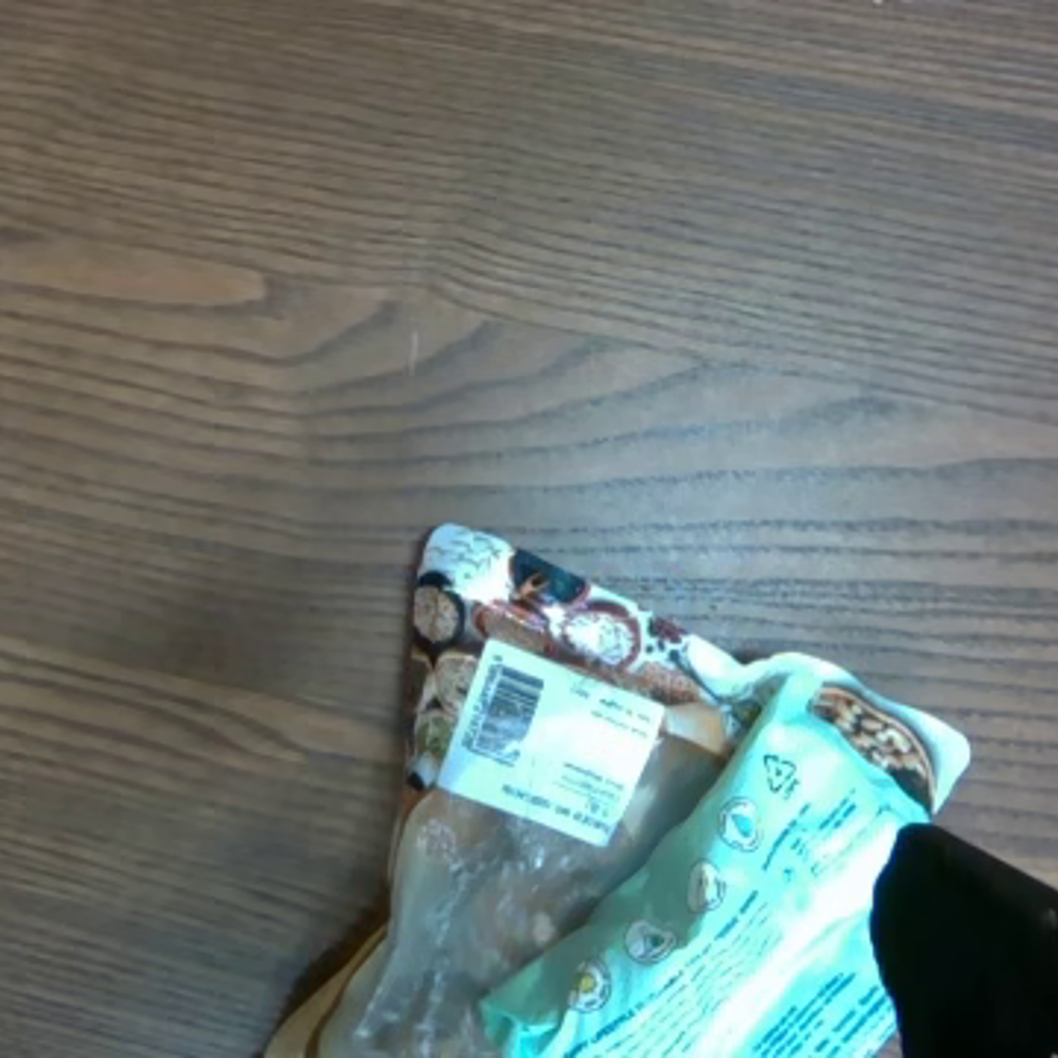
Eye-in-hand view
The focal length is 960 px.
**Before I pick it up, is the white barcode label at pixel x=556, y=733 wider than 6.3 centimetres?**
No.

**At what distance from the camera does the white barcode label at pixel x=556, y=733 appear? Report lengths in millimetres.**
Around 240 millimetres.

